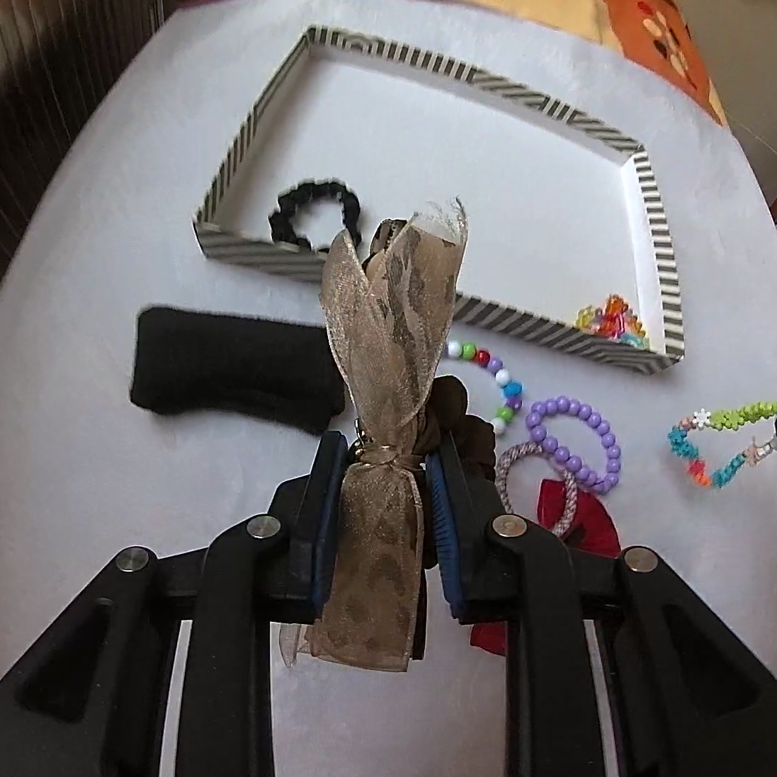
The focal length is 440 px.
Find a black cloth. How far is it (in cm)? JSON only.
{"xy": [248, 365], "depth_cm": 20.1}
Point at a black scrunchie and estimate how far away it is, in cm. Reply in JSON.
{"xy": [303, 193], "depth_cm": 26.7}
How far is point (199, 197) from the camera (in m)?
0.262
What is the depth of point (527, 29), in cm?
37.3
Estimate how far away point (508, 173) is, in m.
0.330
